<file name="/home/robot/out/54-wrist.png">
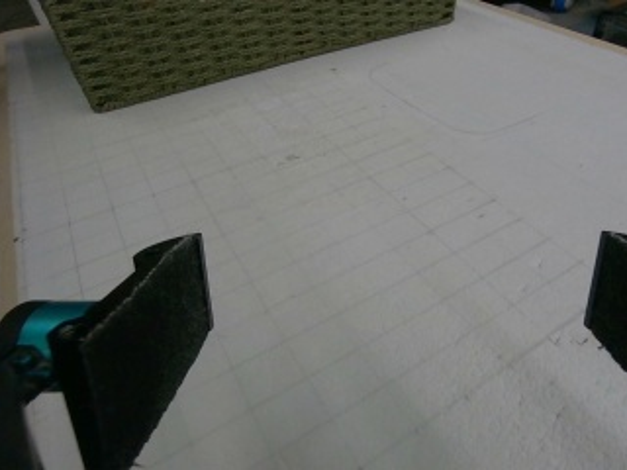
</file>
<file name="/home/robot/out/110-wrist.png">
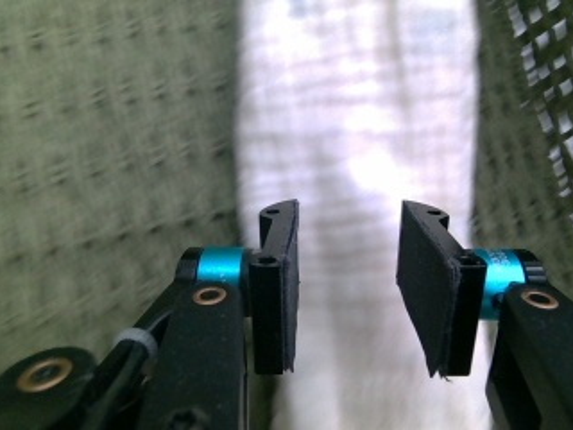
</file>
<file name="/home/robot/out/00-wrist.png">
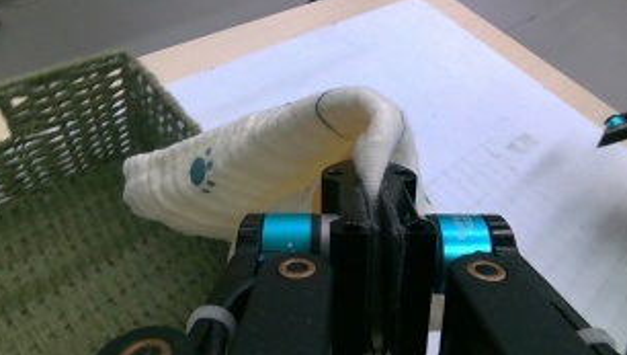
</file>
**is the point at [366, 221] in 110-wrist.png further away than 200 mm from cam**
no

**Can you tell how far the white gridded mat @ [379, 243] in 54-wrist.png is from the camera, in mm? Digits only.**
221

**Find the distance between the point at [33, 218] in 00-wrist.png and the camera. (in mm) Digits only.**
354

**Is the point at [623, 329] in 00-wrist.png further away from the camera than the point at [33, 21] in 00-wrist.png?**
no

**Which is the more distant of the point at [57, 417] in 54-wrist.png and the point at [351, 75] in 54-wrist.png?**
point at [351, 75] in 54-wrist.png

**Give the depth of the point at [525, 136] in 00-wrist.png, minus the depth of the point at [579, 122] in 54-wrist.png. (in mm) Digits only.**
266

